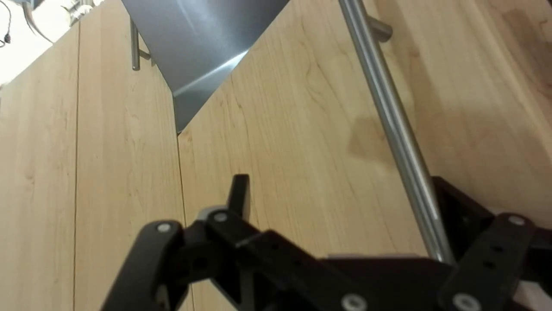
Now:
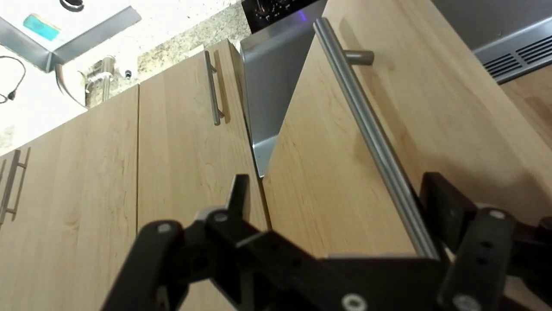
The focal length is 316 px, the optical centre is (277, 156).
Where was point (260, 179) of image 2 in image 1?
[178, 134]
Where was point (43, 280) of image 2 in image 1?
[11, 231]
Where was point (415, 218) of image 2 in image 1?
moved
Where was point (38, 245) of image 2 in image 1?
[7, 198]
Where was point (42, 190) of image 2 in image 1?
[8, 143]
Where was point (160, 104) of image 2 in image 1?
[96, 45]
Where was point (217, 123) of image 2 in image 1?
[136, 68]
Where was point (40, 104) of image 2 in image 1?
[27, 46]
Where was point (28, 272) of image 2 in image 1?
[1, 223]
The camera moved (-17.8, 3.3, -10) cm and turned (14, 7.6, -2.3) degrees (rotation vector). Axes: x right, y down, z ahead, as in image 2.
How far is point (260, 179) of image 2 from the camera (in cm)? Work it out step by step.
In image 1: (178, 134)
Lens distortion: small
Corrected for the turn = (178, 134) rotated by (-14, -7.6, 2.3) degrees = (127, 208)
Shift in x = 127 - 260 = -133 px
Pixels from centre = 127 - 277 = -150 px
Depth = (focal length * move right - pixels from centre * move ahead) / shift = (316 * (-17.8) - (-150) * (-10)) / (-133) = (-5624.8 - 1500) / (-133) = -7124.8 / (-133) = 53.6 cm
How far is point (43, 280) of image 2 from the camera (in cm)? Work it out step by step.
In image 1: (11, 231)
Lens distortion: small
Corrected for the turn = (11, 231) rotated by (-14, -7.6, 2.3) degrees = (-109, 323)
Shift in x = -109 - 43 = -152 px
Pixels from centre = -109 - 277 = -386 px
Depth = (focal length * move right - pixels from centre * move ahead) / shift = (316 * (-17.8) - (-386) * (-10)) / (-152) = (-5624.8 - 3860) / (-152) = -9484.8 / (-152) = 62.4 cm
